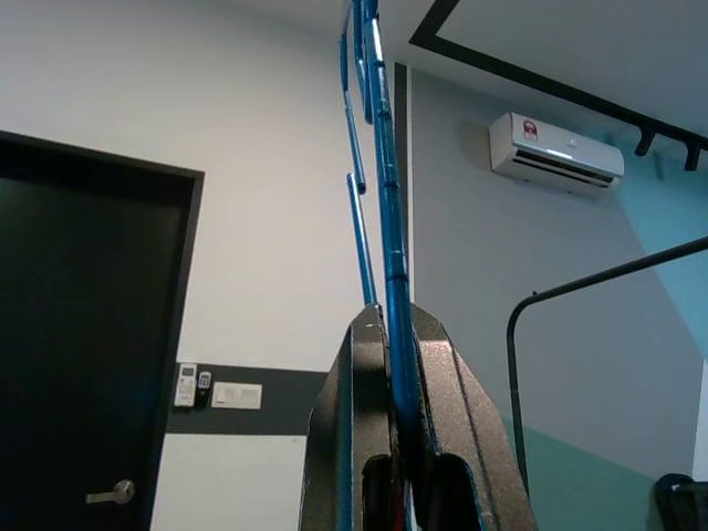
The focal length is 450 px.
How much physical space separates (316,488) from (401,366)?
0.074ft

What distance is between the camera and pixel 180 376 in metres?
1.229

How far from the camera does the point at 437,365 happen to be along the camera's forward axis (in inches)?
3.15

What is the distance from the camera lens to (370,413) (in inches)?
2.73

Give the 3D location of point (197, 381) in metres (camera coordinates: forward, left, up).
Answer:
(1.237, 0.441, -0.338)

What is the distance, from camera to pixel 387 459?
6.4 cm

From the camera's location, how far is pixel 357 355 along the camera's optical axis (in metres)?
0.081

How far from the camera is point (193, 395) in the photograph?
4.002 ft

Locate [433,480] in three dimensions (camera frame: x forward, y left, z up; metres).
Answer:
(0.065, -0.011, -0.032)

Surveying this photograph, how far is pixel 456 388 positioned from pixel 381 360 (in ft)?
0.046

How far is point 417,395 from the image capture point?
0.236ft

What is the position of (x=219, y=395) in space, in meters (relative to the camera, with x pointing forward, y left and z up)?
(1.242, 0.380, -0.379)

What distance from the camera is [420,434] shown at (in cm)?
6.9

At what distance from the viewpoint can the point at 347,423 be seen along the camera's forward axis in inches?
2.68

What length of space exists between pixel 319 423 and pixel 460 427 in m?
0.023
